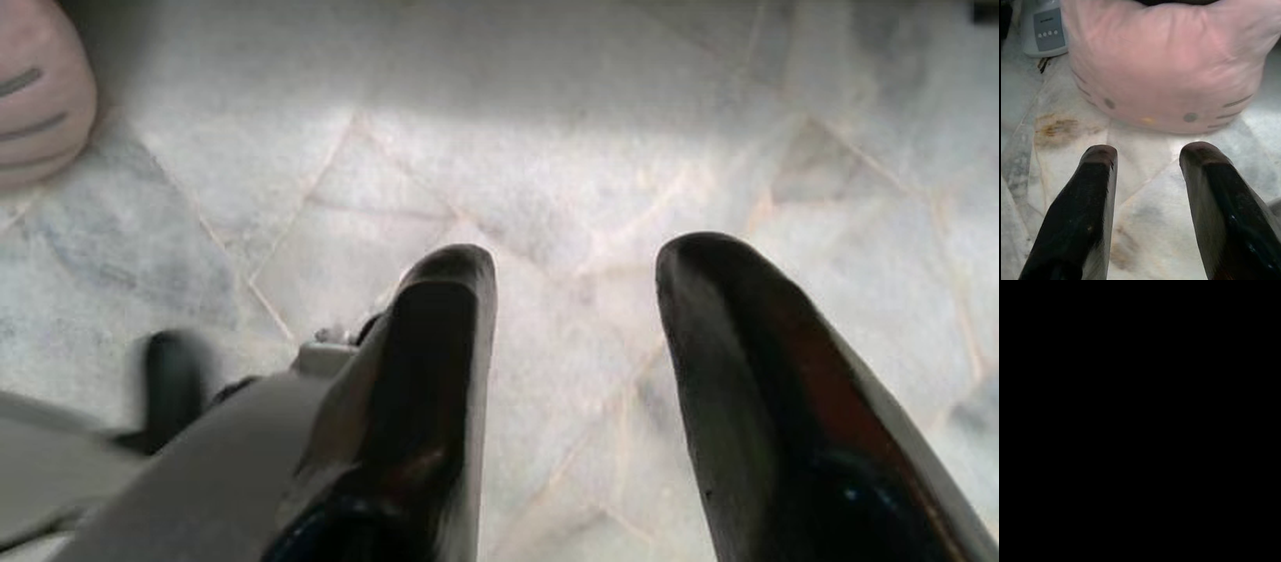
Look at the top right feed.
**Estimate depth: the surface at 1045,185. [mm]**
It's roughly 740 mm from the lens.

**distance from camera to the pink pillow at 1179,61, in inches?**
Approximately 16.2 in.

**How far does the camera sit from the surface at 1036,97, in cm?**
I'd estimate 79.4 cm.

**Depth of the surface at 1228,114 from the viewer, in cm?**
54.3 cm from the camera.

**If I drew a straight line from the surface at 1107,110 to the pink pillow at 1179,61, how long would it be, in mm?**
roughly 240 mm

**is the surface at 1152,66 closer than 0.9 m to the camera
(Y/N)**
Y

